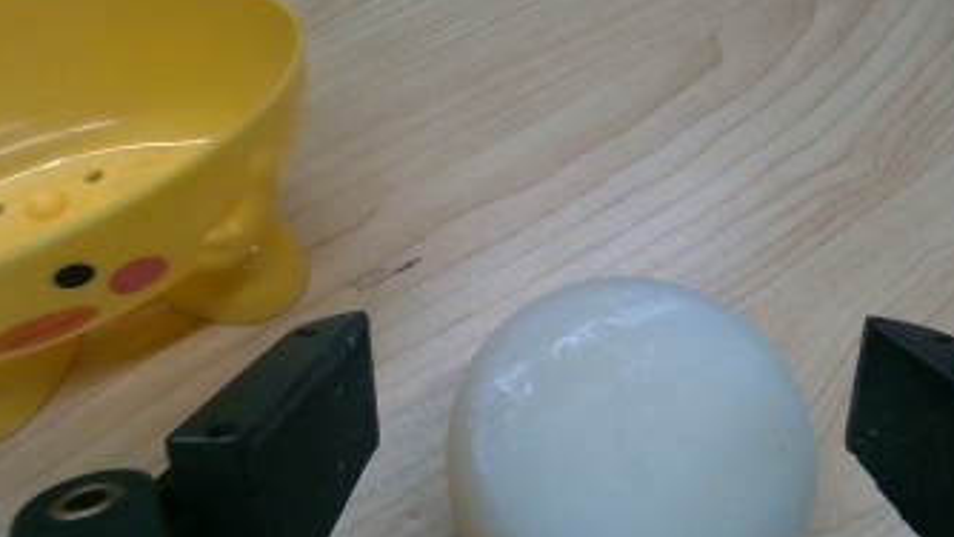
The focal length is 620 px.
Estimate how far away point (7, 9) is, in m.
0.127
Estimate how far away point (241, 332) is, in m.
0.150
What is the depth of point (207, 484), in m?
0.061
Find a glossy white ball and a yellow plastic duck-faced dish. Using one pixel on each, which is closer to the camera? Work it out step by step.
Glossy white ball: pixel (632, 458), depth ≈ 10.1 cm
Yellow plastic duck-faced dish: pixel (81, 187), depth ≈ 14.0 cm
Compare the depths: 10.1 < 14.0
Answer: glossy white ball
